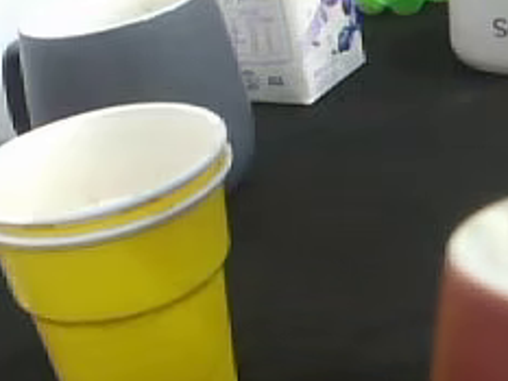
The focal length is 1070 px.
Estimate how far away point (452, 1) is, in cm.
49.4
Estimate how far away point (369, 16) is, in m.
0.598
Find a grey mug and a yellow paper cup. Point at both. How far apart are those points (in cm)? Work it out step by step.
Grey mug: at (136, 59), depth ≈ 40.9 cm
Yellow paper cup: at (114, 277), depth ≈ 26.6 cm
Difference in the image plane ≈ 9.0 cm
Depth difference = 40.9 - 26.6 = 14.3 cm
Straight-line distance = √(difference in the image plane² + depth difference²) = √(9.0² + 14.3²) = 16.9 cm
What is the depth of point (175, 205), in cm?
26.1
